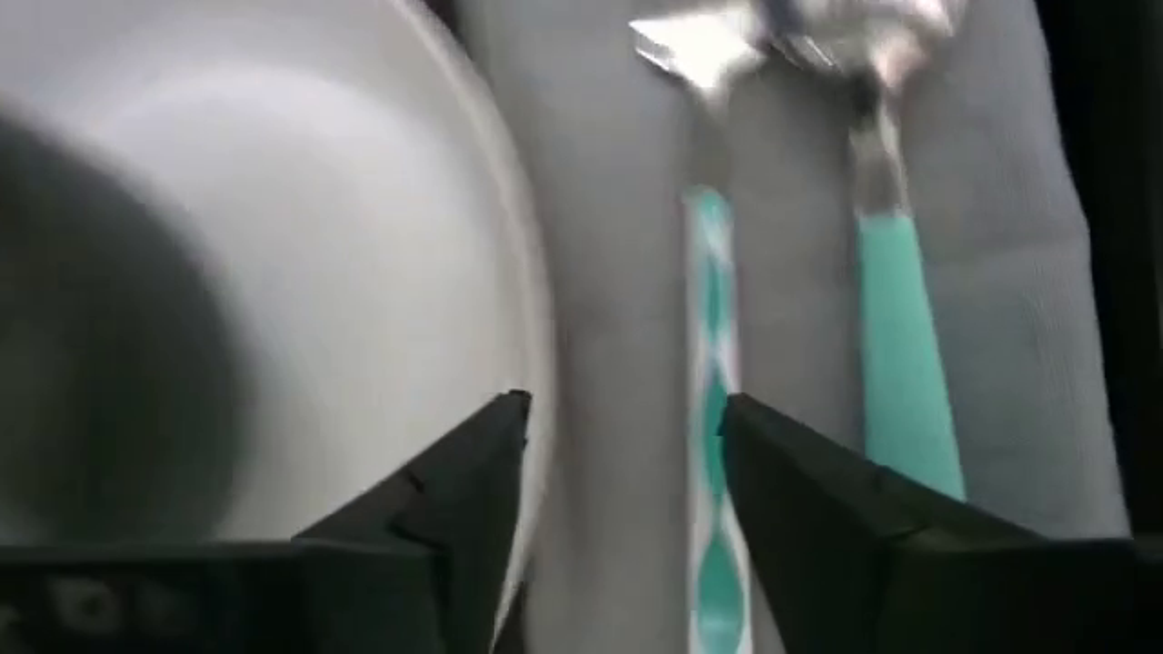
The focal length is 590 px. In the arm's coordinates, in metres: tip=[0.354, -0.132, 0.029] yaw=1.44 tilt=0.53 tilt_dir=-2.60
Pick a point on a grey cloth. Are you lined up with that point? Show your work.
Grey cloth: at (618, 273)
Going straight down, the gripper lands at: (665, 409)
Gap right in the image: about -0.012 m
Gap up in the image: about 0.032 m
Image right, in the arm's axes = (cos(yaw), sin(yaw)) = (cos(1.44), sin(1.44)) = (0.130, 0.991)
Image up, in the arm's axes = (-sin(yaw), cos(yaw)) = (-0.991, 0.130)
Move = gap right * image right + gap up * image up = -0.012 * (0.130, 0.991) + 0.032 * (-0.991, 0.130) = (-0.033, -0.008) m
Target = tip + move = (0.354, -0.132) + (-0.033, -0.008) = (0.321, -0.140) m
Distance to move = sqrt((-0.033)^2 + (-0.008)^2) = 0.034 m
Lined up (within 0.02 m)? 0.034 >= 0.02, so no
